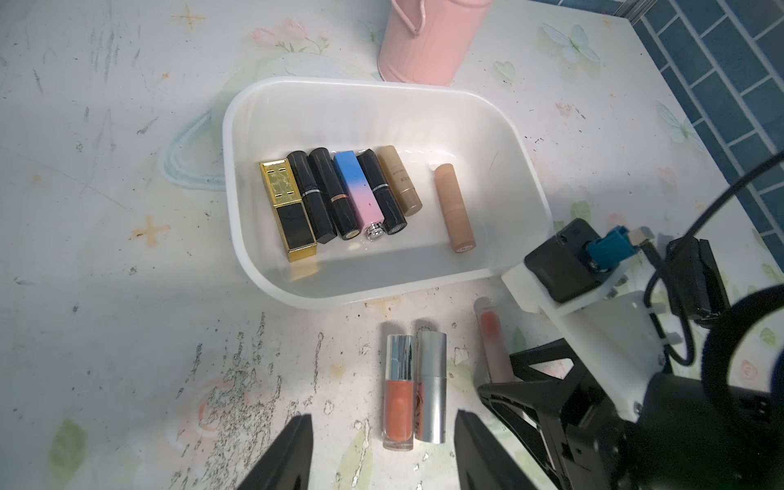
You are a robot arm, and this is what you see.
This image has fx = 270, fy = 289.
Q: To line up the gripper with the frosted pink lipstick, which way, right or left, should the gripper be moved in the camera's view? Answer in JSON.
A: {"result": "right"}
Q: Suppose a grasp at the current spot misses the frosted pink lipstick. Seen from the camera, which side of the empty grasp is the frosted pink lipstick on, right or left? Answer in JSON.
A: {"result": "right"}
